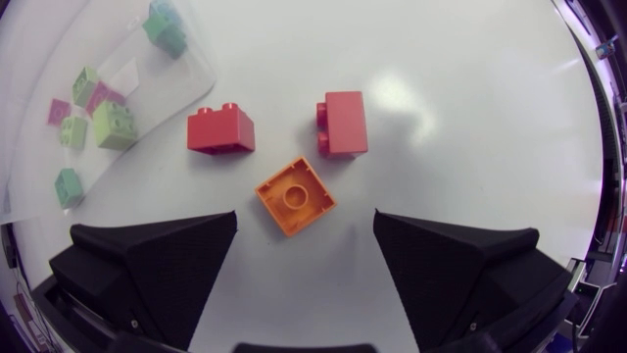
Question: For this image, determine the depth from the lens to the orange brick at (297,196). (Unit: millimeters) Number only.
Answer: 118

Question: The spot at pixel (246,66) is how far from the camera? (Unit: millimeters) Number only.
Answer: 145

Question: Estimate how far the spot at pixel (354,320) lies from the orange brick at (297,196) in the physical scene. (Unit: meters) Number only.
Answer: 0.102

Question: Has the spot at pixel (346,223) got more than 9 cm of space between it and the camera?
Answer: yes

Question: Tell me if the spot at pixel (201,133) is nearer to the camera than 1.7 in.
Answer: no

